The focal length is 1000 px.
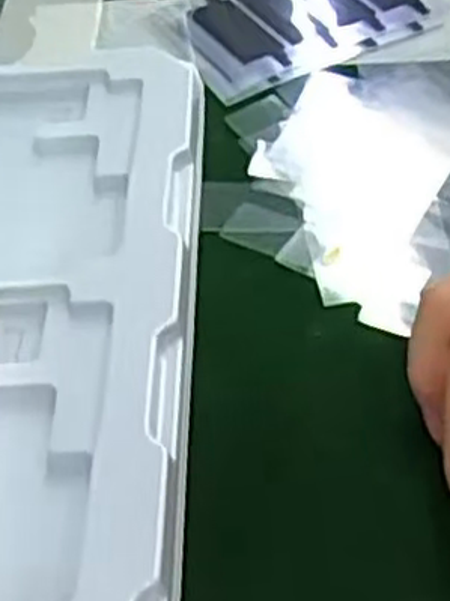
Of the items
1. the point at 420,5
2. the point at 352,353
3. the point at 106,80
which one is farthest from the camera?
the point at 420,5

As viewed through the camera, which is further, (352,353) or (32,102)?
(32,102)

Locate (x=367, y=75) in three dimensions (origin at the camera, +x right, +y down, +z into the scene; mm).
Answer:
(51, -81, 356)

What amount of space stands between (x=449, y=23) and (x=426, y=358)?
0.177 m

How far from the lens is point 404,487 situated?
0.824 feet

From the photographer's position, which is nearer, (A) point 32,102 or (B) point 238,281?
(B) point 238,281

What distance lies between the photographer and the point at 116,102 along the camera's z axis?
328mm

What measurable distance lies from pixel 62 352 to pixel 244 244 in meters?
0.073

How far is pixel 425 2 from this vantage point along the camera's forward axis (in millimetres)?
384

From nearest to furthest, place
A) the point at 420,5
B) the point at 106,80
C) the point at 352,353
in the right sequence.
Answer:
the point at 352,353 < the point at 106,80 < the point at 420,5

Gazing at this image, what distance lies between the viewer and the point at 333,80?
0.351 m

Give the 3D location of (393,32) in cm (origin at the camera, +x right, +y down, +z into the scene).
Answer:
(6.3, -10.1, 37.2)

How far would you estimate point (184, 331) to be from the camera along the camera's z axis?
0.257 meters

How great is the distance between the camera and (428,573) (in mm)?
234

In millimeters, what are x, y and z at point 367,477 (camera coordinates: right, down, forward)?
(36, 44, 256)

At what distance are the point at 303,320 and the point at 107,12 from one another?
0.173m

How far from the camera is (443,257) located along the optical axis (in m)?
0.290

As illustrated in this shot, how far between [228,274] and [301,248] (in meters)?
0.023

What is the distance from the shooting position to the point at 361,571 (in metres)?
0.238

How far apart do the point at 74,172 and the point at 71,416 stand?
3.98 inches

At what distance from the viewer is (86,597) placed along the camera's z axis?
209mm

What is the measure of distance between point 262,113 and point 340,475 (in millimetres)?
136
